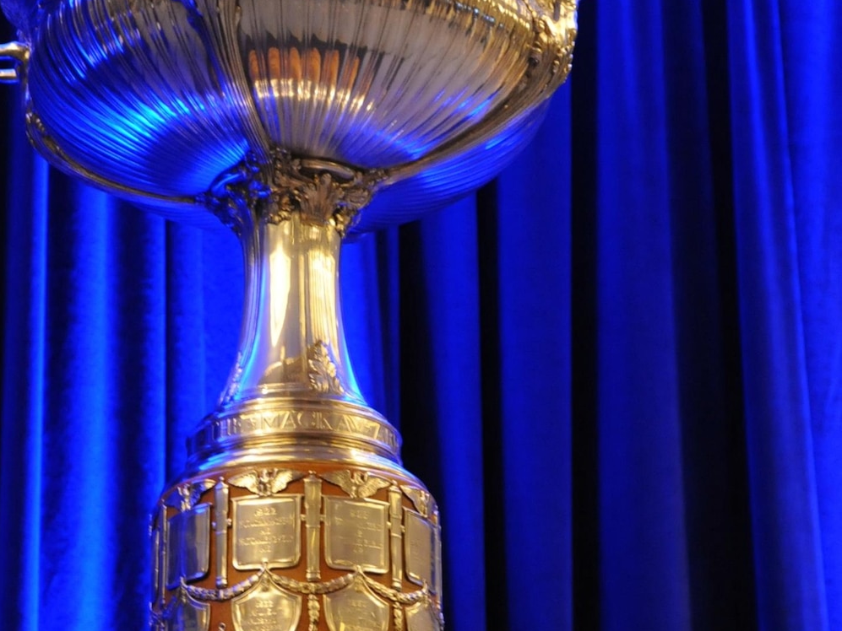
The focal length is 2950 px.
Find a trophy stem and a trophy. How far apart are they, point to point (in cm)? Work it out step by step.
Trophy stem: at (290, 353), depth ≈ 188.4 cm
Trophy: at (294, 603), depth ≈ 179.1 cm
Difference across the image ≈ 15.8 cm
Depth difference = 188.4 − 179.1 = 9.3 cm
Total distance = √(difference across the image² + depth difference²) = √(15.8² + 9.3²) = 18.3 cm
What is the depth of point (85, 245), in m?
2.380
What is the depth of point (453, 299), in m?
2.486
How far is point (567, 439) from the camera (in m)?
2.462
